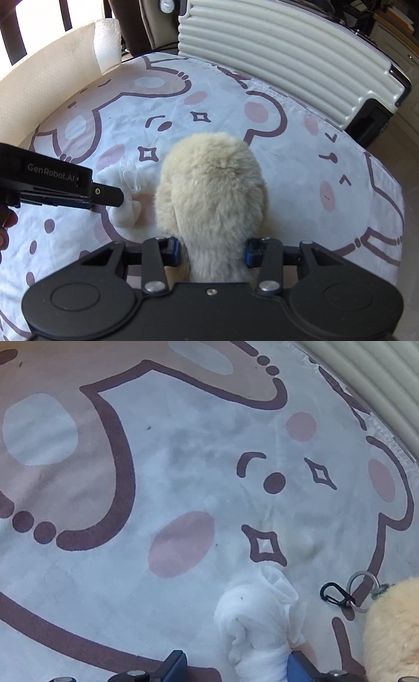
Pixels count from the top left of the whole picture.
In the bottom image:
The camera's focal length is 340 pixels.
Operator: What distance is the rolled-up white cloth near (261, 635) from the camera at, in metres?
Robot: 0.139 m
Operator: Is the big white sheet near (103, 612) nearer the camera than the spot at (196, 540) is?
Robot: yes
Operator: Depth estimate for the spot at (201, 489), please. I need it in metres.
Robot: 0.215 m
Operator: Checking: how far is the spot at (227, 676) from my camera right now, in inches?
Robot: 6.5 in
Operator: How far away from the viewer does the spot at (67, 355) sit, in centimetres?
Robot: 23.0 cm
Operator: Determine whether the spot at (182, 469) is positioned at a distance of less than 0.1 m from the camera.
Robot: no
